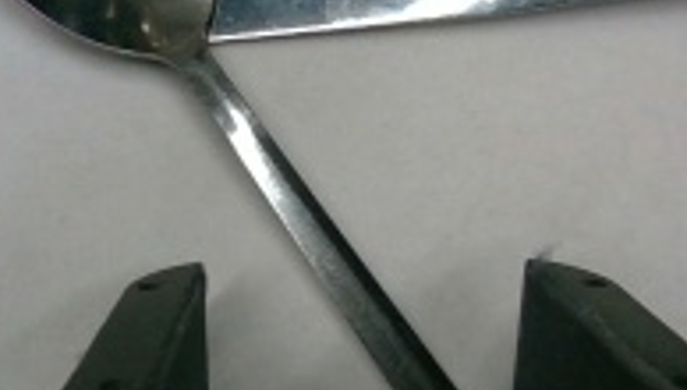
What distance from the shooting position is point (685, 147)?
0.405 feet

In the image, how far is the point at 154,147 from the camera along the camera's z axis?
0.388 ft

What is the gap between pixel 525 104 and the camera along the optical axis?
12.4 centimetres

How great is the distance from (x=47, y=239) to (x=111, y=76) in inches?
1.09

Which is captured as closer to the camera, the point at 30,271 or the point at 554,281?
the point at 554,281

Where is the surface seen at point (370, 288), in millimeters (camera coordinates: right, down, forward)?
(4, 14, 113)

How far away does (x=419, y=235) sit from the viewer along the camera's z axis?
0.12 m

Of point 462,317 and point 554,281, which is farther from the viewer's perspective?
point 462,317

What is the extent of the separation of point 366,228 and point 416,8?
37 millimetres

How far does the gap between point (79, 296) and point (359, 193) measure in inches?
1.75

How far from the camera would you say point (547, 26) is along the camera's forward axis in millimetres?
129

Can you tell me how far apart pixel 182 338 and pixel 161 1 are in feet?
0.21

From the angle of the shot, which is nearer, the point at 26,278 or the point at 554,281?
the point at 554,281

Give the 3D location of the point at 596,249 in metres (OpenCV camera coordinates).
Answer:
(0.038, 0.008, 0.117)

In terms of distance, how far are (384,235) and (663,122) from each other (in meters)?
0.05

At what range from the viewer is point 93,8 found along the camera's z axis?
0.398ft

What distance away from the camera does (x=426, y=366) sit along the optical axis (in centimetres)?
11.0

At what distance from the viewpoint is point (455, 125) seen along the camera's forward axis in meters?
0.12

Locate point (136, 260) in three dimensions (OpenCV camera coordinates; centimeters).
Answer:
(-3.1, 1.0, 11.3)

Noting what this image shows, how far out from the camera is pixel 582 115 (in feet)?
0.41
